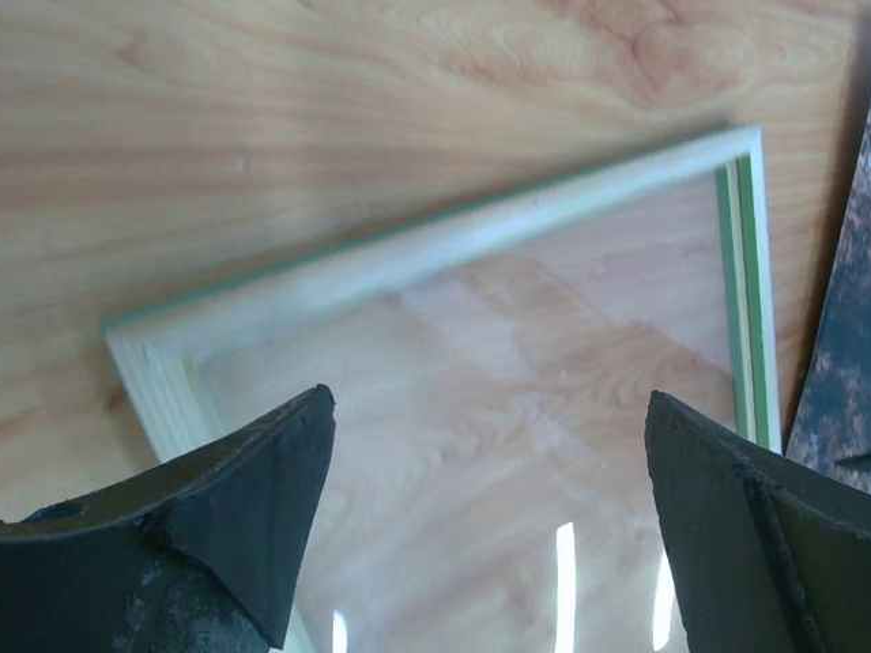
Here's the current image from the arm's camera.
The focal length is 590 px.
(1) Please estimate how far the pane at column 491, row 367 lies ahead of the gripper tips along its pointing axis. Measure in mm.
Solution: 72 mm.
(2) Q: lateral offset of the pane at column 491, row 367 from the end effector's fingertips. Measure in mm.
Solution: Right by 1 mm.
